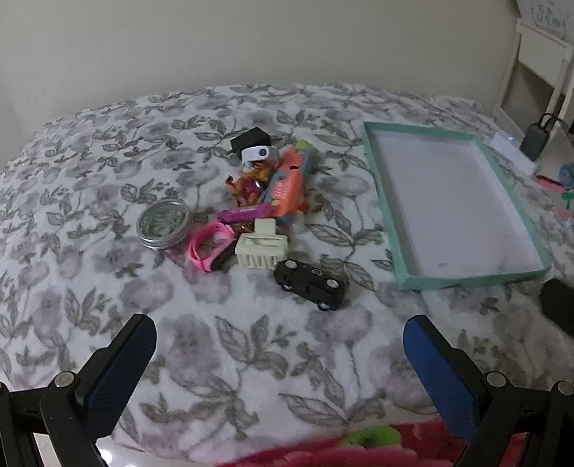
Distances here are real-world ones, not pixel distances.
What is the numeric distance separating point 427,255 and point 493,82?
0.64 metres

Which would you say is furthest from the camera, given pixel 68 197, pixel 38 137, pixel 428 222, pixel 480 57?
pixel 38 137

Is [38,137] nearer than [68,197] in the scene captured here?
No

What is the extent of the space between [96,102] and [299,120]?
607 millimetres

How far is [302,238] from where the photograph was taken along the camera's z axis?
0.34 meters

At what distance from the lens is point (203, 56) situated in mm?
585

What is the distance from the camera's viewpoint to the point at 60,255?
1.076ft

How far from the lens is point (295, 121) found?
507 mm

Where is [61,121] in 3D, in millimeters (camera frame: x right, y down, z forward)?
(-657, -331, 623)

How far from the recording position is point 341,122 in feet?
1.66

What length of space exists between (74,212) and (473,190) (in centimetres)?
63.3

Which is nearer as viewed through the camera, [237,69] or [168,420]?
[168,420]

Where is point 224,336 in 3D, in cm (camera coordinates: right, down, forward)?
(-6.0, 10.0, 26.9)

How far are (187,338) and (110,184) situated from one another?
311 mm

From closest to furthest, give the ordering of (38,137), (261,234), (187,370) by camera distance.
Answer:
(187,370), (261,234), (38,137)

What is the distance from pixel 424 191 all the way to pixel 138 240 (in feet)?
1.30

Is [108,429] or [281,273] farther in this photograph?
[281,273]

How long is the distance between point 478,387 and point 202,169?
17.03 inches

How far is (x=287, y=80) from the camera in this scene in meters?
0.64

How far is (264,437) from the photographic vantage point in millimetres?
205

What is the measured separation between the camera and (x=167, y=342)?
262 millimetres

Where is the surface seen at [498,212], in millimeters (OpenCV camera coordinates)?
(322, -31, 362)

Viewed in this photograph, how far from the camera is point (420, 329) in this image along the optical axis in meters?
0.10
